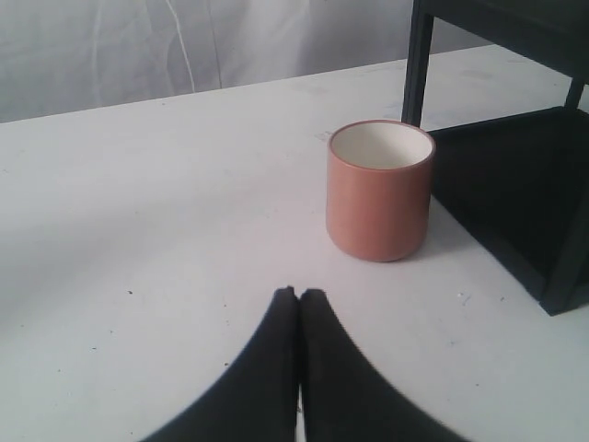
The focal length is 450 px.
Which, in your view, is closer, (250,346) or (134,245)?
(250,346)

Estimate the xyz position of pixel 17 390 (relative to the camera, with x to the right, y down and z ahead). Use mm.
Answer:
(-173, 120, 288)

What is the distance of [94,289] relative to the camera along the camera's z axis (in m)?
0.359

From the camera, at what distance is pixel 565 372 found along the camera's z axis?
0.926ft

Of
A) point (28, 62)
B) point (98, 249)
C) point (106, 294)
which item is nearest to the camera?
point (106, 294)

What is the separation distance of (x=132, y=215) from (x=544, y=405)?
0.362 metres

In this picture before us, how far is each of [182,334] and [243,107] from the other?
39.6 centimetres

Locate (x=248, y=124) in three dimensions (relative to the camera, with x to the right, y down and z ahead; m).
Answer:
(-0.059, -0.100, 0.594)

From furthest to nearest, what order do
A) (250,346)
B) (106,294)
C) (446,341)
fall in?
1. (106,294)
2. (446,341)
3. (250,346)

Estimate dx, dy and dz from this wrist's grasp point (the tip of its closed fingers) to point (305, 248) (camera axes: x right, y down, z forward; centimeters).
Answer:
(0.9, 0.9, 26.8)

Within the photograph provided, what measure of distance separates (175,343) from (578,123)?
50.6 cm

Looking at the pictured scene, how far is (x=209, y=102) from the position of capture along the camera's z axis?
0.662 m

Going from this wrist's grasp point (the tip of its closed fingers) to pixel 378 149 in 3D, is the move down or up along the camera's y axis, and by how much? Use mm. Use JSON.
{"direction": "up", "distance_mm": 76}

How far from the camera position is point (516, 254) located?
339 millimetres

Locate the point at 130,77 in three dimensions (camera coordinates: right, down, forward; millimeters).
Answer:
(-268, -203, 751)

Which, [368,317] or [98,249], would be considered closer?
[368,317]

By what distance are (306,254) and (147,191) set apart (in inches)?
7.71

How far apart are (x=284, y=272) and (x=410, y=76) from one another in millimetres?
225

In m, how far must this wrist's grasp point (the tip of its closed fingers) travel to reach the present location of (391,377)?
0.192

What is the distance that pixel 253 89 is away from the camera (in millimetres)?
698

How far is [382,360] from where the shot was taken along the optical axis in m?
0.295

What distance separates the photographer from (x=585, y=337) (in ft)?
0.993

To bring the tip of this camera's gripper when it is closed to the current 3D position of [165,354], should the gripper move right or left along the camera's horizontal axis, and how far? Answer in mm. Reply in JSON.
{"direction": "left", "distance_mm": 87}

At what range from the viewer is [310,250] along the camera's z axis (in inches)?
15.15

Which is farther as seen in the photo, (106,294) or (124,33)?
(124,33)

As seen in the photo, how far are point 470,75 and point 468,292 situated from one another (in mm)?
474

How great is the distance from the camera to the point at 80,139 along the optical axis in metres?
0.584
